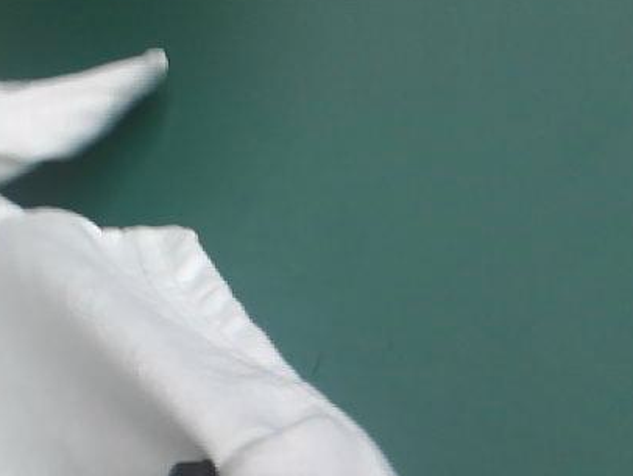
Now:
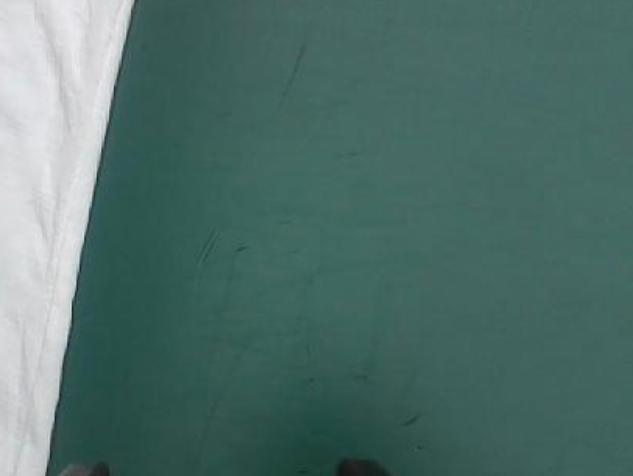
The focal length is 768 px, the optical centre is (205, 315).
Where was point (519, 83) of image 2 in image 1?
[482, 408]
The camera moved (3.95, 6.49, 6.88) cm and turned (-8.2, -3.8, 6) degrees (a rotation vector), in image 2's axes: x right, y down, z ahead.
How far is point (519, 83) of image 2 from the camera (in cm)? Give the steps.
In image 1: (482, 408)
Lens distortion: small
Without the rotation = (482, 408) rotated by (8.2, 3.8, -6) degrees = (542, 266)
Disparity in y = 266 - 83 = 183 px
Pixels from centre = 266 - 315 = -49 px
Depth = (focal length × move down - pixels from centre × move ahead) / disparity = (768 × 6.49 - (-49) × 6.88) / 183 = (4984.32 - (-337.12)) / 183 = 5321.44 / 183 = 29.1 cm
